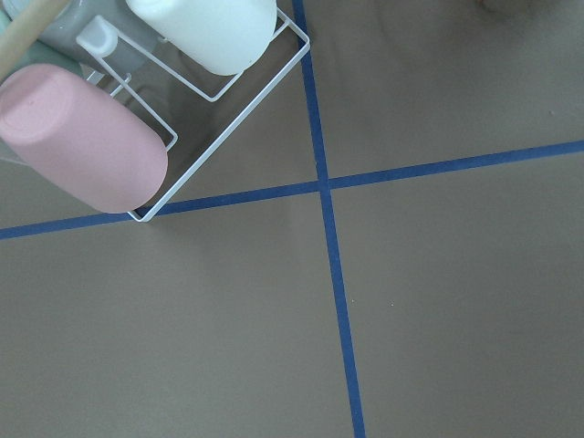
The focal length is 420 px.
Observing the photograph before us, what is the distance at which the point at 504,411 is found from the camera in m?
0.369

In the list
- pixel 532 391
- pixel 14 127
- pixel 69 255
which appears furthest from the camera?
pixel 69 255

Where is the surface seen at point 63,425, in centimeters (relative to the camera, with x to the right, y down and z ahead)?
(-21.8, 19.4, 40.2)

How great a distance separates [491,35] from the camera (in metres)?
0.377

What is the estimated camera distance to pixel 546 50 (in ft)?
1.223

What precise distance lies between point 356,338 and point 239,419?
5.12 inches

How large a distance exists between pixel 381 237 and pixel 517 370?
16.5cm

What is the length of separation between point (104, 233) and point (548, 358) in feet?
1.368

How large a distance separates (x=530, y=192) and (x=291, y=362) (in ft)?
0.855

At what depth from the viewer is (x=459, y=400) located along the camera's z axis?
37.3 cm

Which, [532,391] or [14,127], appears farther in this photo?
[532,391]

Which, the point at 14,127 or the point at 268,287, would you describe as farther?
the point at 268,287

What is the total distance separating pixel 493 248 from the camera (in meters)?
0.373

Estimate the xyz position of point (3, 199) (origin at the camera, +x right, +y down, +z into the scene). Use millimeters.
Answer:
(-282, -22, 412)

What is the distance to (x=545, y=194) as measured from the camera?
371 mm

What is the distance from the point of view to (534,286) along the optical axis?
0.370m

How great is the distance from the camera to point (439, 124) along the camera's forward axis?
37.9cm

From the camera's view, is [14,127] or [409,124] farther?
[409,124]

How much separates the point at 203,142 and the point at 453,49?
9.51 inches

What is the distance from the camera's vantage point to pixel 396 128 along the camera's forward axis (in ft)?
1.255

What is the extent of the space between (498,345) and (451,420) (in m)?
0.078

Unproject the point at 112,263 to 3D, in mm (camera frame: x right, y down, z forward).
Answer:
(-170, 40, 401)

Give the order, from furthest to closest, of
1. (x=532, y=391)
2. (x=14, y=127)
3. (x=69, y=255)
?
(x=69, y=255) → (x=532, y=391) → (x=14, y=127)
